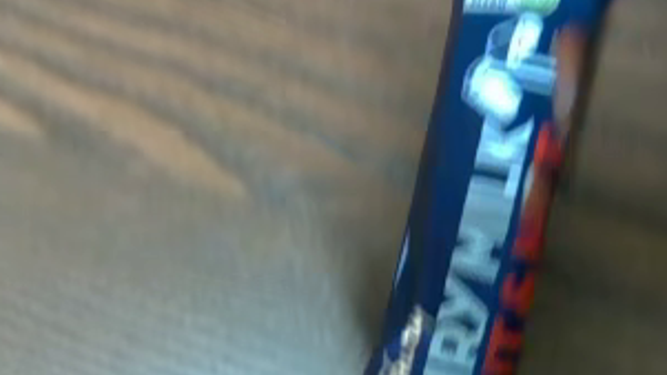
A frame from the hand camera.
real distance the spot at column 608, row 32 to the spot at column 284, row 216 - 86 millimetres
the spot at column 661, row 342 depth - 158 millimetres
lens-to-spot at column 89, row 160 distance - 188 millimetres
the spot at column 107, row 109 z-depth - 190 millimetres
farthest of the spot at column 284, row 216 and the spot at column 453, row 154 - the spot at column 284, row 216
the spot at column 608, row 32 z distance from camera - 171 millimetres
